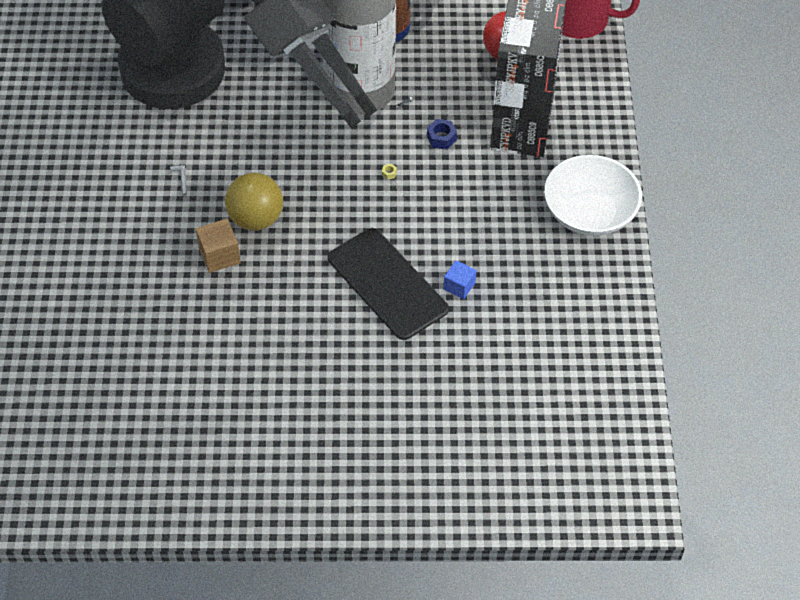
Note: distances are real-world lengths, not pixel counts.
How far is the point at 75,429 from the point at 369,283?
36.4 centimetres

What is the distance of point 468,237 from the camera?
74.88 inches

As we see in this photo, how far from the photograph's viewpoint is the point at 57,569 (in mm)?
2398

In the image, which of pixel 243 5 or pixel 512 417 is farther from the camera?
pixel 243 5

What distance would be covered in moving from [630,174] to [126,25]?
0.62 m

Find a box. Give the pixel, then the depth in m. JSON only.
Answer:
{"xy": [526, 75], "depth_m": 1.858}

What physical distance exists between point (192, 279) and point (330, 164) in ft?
0.75

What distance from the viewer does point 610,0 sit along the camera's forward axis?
2056 millimetres

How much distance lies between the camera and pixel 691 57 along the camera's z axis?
9.785 feet

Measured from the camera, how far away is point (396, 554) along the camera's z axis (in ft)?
5.53

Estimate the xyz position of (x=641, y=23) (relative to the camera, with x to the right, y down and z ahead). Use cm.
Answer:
(44.7, -51.1, 302.9)

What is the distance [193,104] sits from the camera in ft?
6.58

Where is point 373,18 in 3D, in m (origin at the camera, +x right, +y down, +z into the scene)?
(-0.030, -0.322, 1.875)

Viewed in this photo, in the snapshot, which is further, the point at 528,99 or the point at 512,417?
the point at 528,99

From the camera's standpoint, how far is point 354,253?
6.159 ft

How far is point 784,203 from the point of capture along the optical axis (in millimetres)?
2794

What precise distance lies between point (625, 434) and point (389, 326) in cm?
28.6

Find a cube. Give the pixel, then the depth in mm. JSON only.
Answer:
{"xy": [459, 279], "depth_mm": 1835}
